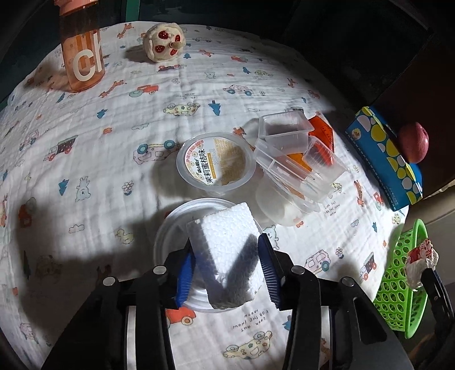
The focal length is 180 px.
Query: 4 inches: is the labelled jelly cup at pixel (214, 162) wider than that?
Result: no
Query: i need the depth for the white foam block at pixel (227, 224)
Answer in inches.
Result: about 4.4 inches
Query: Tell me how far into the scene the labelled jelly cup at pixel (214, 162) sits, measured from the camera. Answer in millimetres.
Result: about 160 millimetres
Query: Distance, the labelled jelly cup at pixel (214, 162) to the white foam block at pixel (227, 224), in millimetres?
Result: about 70 millimetres
